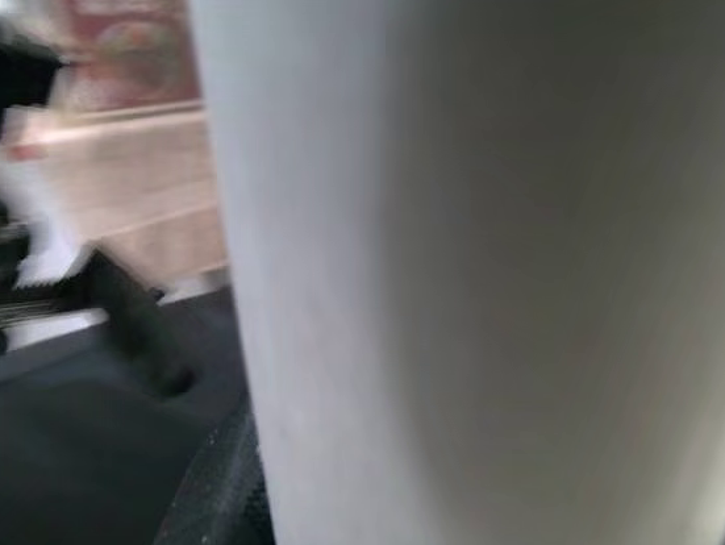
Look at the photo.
camera range to point <357, 175> (cm):
4.6
sensor-to-point <379, 208> distance (cm):
4.6
camera depth of point <283, 294> (cm):
5.5
depth reading for point <611, 124> (cm):
4.0
point <357, 175> / point <462, 461> distance (cm):
3.0
depth reading for point <350, 310> (cm):
5.1
camera range to point <629, 115> (cm):
4.0
